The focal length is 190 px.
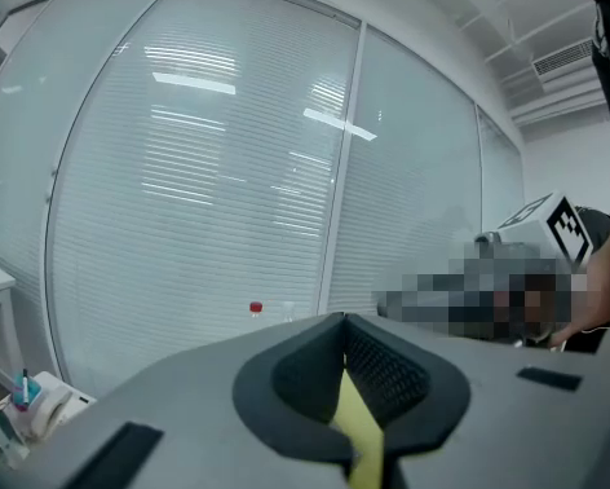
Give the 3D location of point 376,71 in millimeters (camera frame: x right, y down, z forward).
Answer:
(339, -895, 730)

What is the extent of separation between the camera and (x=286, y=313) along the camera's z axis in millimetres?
565

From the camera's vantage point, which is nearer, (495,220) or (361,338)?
(361,338)

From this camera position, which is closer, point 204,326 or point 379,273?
point 204,326

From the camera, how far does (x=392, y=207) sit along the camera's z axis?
801mm

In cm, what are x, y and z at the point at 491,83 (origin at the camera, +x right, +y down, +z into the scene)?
(195.4, -171.7, 106.1)

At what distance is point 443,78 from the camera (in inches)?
34.03

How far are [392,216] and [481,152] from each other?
1.092m

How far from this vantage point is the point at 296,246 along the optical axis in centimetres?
71.7

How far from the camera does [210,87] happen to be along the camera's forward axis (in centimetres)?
58.2

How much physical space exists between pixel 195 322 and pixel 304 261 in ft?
1.466

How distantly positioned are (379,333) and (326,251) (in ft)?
2.136

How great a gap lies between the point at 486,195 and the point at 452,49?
1.393 m

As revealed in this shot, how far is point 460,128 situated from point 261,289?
154.0 cm

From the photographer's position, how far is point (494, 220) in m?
1.063

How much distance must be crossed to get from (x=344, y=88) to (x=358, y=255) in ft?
2.485

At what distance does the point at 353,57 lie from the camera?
2.284 ft

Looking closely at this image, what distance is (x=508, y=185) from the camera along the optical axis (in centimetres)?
113.3

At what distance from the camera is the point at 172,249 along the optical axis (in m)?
0.619

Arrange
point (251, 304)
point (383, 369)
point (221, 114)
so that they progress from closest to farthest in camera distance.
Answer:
point (383, 369)
point (251, 304)
point (221, 114)

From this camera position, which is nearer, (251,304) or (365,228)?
(251,304)

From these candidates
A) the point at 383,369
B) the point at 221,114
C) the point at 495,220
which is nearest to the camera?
the point at 383,369

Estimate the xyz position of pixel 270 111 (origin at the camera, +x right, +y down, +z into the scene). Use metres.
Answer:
(-0.148, -0.496, 0.647)
